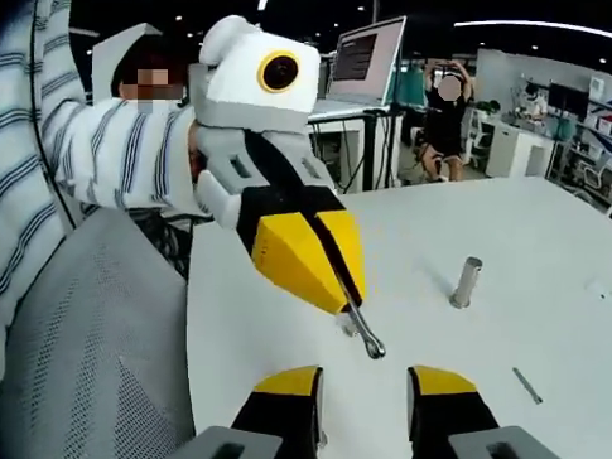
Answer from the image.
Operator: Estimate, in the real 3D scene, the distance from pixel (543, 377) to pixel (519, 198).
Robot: 56.4 cm
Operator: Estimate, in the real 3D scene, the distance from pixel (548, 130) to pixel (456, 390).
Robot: 445.1 cm
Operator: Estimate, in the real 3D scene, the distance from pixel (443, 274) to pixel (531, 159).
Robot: 363.0 cm
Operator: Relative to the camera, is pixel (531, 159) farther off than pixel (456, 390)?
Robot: yes
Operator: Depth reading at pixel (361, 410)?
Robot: 18.7 cm
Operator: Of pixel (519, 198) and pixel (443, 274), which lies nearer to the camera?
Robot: pixel (443, 274)
